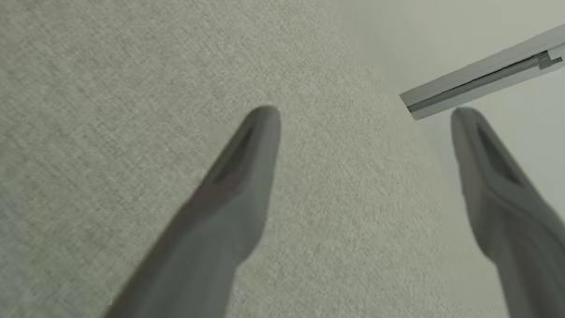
What distance is pixel <87, 108> from the camera at?
[a] 2 inches
[b] 7 inches
[c] 4 inches
[d] 1 inch
Answer:
[b] 7 inches
Check whether the distance from the camera to pixel <167, 311> exceeds 6 inches.
[a] Yes
[b] No
Answer:
[b] No
Which one's nearer, pixel <170, 273> or pixel <262, 150>?
[a] pixel <170, 273>
[b] pixel <262, 150>
Answer:
[a] pixel <170, 273>
Determine whether pixel <206, 300> or pixel <180, 114> is closer to the camera.
[a] pixel <180, 114>
[b] pixel <206, 300>
Answer:
[b] pixel <206, 300>
